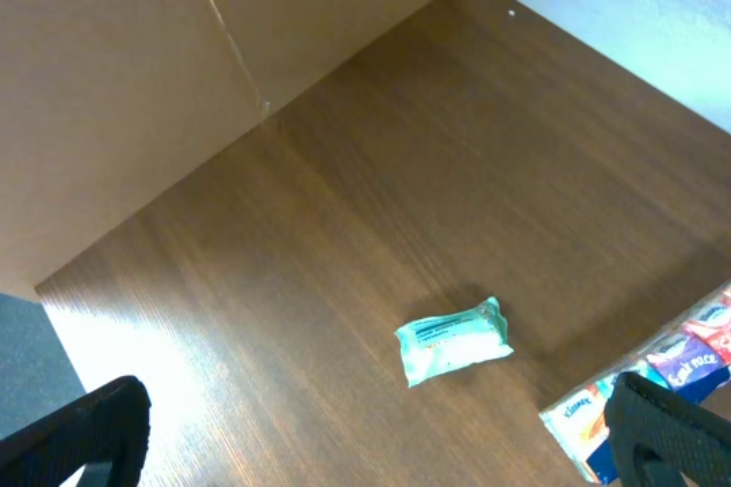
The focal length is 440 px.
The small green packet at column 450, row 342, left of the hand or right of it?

right

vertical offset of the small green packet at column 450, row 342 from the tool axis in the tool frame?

216 millimeters down

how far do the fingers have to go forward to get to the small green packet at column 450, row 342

about 290 millimeters

